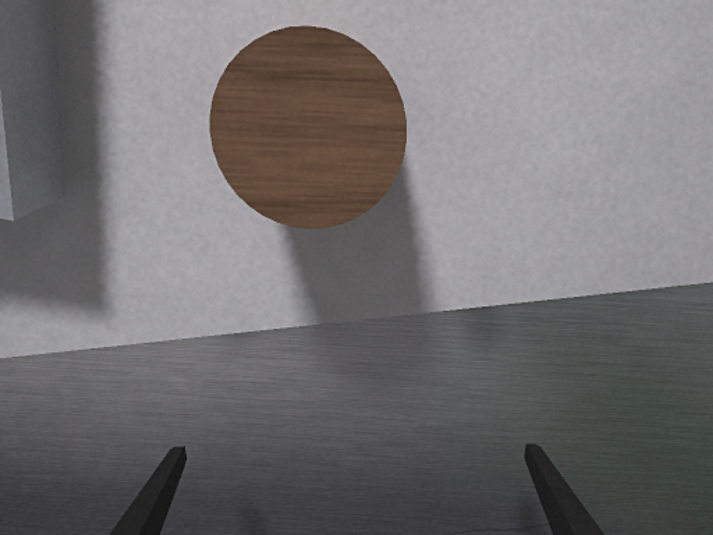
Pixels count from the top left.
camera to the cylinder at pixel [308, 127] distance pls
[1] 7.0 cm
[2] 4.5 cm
1
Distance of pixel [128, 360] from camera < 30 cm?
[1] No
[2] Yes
2
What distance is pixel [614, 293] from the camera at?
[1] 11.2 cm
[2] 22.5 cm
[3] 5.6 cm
1
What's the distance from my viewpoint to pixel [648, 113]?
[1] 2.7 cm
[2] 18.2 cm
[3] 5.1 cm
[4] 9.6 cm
4
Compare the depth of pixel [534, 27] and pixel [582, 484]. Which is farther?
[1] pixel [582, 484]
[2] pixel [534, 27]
1
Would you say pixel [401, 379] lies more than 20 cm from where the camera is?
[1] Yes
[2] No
2
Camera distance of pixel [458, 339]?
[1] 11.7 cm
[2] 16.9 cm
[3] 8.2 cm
1
